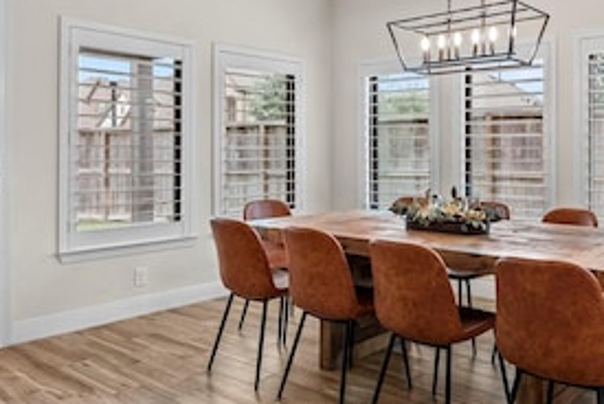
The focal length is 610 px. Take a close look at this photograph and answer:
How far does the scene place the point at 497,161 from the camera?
459cm

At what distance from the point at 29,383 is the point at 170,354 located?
27.2 inches

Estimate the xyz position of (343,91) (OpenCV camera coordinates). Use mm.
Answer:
(442, -1073, 5872)

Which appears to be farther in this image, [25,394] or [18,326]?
[18,326]

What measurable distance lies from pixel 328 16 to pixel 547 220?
3.30 m

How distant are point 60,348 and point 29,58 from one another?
5.97 feet

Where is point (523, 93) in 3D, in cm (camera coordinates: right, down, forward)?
(168, -82, 432)

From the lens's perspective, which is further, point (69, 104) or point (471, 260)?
point (69, 104)

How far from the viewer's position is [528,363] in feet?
6.71

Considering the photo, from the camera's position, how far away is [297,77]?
18.8 ft

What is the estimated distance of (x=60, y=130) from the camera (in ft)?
14.7

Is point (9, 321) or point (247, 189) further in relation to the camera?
point (247, 189)

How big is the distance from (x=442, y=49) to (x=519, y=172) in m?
1.52

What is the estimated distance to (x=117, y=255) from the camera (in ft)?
15.8

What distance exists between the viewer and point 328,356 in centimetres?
349

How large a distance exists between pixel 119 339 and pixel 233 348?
0.81 m

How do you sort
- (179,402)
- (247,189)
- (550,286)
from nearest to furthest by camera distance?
(550,286)
(179,402)
(247,189)

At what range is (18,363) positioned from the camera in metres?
4.01

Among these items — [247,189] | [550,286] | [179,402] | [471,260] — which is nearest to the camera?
[550,286]

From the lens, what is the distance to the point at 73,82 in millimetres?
4506

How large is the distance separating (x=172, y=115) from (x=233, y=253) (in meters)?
1.98

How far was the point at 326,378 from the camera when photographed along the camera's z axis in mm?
3372

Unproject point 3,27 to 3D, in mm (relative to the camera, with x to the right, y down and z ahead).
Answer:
(-1734, -1085, 4190)
